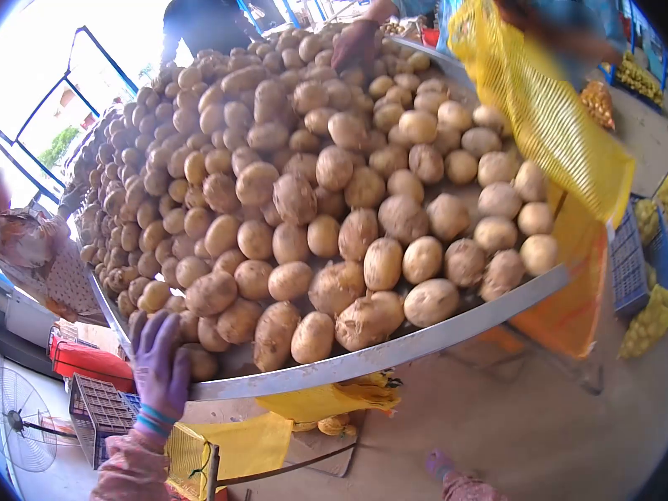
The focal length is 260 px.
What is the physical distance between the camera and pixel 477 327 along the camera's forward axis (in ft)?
0.717

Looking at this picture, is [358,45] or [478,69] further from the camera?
[358,45]

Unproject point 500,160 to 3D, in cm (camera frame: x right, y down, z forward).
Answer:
(23.1, -12.4, 28.6)

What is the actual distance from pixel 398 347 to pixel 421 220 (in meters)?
0.146

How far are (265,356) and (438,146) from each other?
1.206ft

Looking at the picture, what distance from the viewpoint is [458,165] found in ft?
1.047

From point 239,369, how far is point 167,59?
1541 millimetres

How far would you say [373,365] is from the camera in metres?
0.229

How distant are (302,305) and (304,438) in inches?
34.36

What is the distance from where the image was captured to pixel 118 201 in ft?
1.368

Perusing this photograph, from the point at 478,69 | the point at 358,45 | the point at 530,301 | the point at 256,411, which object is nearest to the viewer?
the point at 530,301

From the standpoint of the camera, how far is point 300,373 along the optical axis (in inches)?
9.56

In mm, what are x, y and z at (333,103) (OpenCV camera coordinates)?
(0, -246, 384)

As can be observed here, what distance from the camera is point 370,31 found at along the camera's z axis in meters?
0.388

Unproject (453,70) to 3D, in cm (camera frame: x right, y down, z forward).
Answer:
(26.6, -39.5, 41.9)

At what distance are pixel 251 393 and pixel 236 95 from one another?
0.496 m

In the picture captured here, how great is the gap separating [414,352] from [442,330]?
1.34 inches

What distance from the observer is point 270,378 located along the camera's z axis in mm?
248

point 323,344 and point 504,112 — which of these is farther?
point 504,112

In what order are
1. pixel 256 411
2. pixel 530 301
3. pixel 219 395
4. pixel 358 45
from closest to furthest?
1. pixel 530 301
2. pixel 219 395
3. pixel 358 45
4. pixel 256 411

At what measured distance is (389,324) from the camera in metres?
0.264

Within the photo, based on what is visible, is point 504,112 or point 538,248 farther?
point 504,112

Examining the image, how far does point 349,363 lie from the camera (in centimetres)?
23.5
